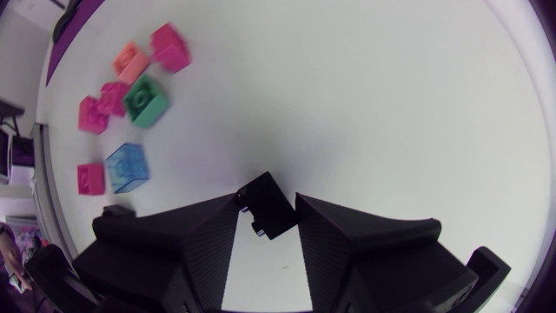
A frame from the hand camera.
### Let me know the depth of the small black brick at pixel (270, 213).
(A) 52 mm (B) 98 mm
B

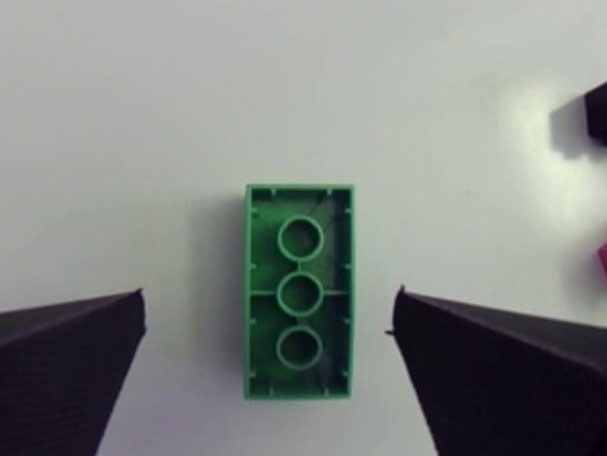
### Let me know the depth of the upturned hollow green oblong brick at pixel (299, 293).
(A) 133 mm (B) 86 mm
A

